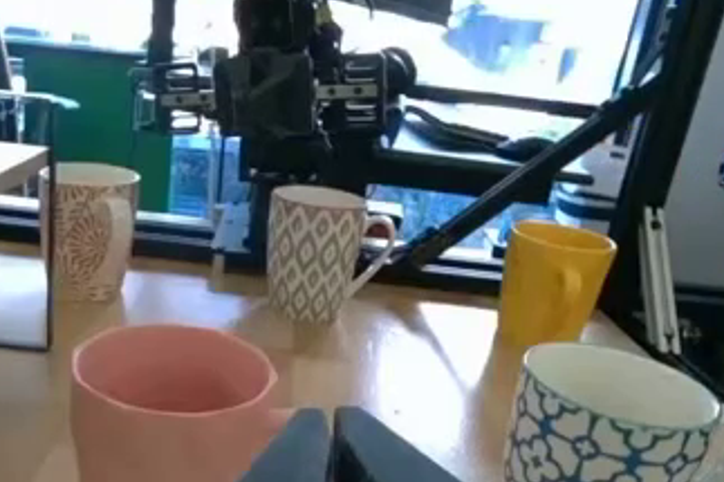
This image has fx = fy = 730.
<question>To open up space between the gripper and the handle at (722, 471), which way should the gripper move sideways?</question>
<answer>Left</answer>
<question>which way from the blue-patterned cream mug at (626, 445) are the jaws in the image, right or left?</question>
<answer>Left</answer>
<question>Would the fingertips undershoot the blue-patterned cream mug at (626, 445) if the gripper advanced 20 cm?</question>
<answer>No</answer>
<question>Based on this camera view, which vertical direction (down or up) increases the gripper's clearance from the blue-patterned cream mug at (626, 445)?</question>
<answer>Up</answer>
